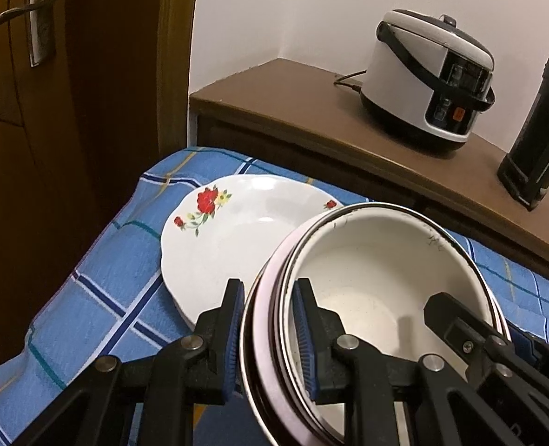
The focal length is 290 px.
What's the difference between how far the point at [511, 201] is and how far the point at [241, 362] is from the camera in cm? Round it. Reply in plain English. The gap is 29 cm.
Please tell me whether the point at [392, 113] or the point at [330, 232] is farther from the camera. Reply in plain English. The point at [392, 113] is further away.
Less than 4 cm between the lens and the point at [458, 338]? Nope
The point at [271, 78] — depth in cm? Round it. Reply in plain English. Roughly 51 cm from the viewpoint.
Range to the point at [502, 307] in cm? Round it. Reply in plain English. Close to 26 cm.
